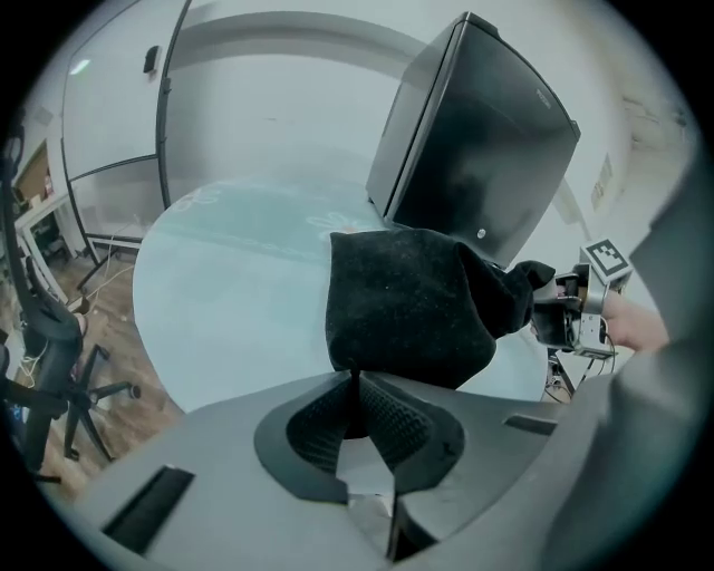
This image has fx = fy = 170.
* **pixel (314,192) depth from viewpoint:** 44.5 centimeters
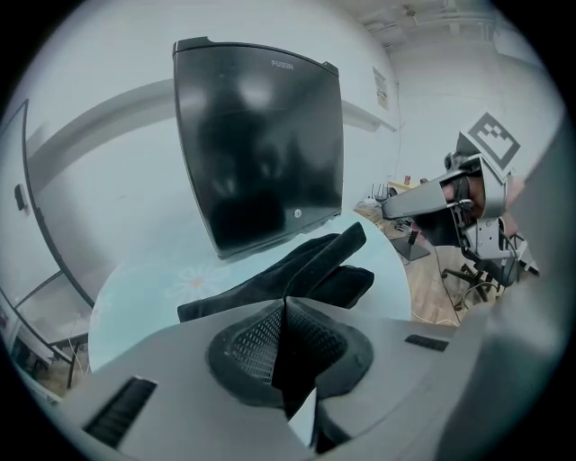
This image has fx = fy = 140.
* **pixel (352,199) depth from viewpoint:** 161.8 centimeters
